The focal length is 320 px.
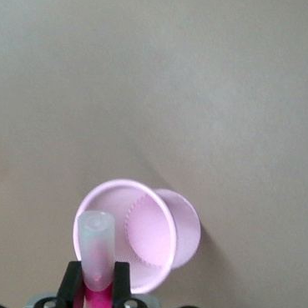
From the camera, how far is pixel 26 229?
39.4 centimetres

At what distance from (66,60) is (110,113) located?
0.100 meters

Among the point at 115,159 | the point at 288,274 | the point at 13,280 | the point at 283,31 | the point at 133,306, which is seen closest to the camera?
the point at 133,306

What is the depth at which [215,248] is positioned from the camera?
30.9 cm

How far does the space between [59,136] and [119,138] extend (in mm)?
85

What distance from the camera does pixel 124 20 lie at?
15.07 inches

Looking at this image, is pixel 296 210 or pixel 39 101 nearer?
pixel 296 210

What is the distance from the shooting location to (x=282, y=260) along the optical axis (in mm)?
288

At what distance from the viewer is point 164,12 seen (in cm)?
36.5

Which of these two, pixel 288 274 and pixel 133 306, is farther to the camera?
pixel 288 274

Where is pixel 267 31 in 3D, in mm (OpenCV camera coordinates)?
(105, -115, 323)

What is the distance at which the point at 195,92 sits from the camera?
0.339 meters

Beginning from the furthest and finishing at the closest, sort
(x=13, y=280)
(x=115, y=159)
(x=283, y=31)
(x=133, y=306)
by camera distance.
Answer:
(x=13, y=280) → (x=115, y=159) → (x=283, y=31) → (x=133, y=306)

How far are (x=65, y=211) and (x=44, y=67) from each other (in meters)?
0.191

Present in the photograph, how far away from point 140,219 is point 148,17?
22.4cm

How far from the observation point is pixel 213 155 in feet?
1.061

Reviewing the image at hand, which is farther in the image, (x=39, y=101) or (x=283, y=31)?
(x=39, y=101)

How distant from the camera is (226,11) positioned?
13.38 inches

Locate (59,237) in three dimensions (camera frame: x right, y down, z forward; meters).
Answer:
(-0.113, 0.100, 0.374)

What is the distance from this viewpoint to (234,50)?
33.1 centimetres

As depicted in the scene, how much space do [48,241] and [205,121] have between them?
0.232 metres

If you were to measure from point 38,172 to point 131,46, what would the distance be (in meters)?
0.190

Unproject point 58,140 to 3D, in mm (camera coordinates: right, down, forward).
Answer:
(-120, -17, 395)
